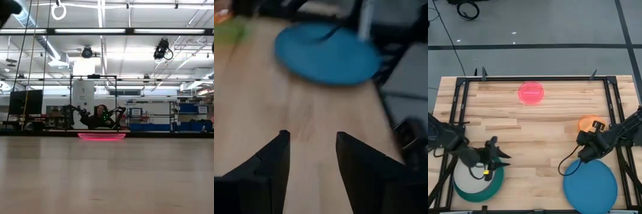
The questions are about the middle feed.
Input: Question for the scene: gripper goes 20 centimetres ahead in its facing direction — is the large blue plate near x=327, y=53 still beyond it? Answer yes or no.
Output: Yes.
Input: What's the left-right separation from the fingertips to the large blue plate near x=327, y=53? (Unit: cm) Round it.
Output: Right by 6 centimetres.
